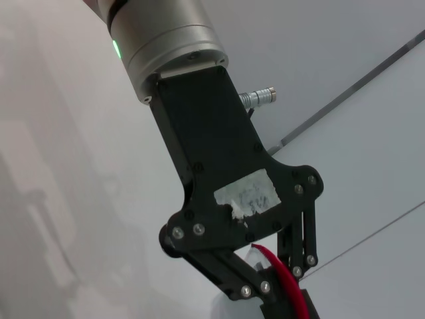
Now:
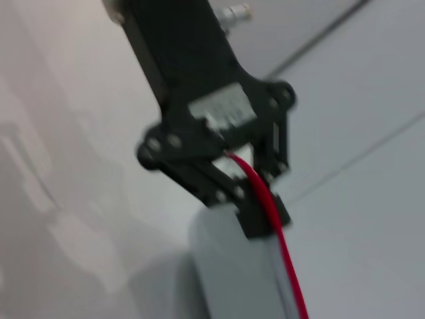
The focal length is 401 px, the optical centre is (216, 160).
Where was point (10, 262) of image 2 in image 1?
out of view
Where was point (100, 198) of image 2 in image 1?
[121, 267]
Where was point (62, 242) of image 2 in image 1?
out of view
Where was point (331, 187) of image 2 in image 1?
[357, 252]
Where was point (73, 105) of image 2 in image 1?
[99, 168]
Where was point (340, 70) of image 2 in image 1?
[364, 129]
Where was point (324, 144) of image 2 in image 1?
[349, 205]
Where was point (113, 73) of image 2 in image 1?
[139, 133]
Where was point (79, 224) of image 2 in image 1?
[98, 297]
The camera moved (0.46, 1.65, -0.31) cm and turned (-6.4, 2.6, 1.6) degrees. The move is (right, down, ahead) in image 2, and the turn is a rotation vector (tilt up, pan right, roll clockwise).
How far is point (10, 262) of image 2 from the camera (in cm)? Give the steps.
In image 1: out of view, so can't triangulate
Depth by eye: about 19.0 cm
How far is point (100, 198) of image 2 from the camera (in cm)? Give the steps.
In image 1: (121, 267)
Lens distortion: small
With the camera's turn undone = (121, 267) rotated by (6.4, -2.6, -1.6) degrees = (106, 224)
Parallax in y = 224 - 198 = 26 px
Pixels from centre = 224 - 160 = 64 px
Depth = (focal length * move down - pixels from centre * move ahead) / parallax = (401 * 1.65 - 64 * (-0.31)) / 26 = (661.65 - (-19.84)) / 26 = 681.49 / 26 = 26.2 cm
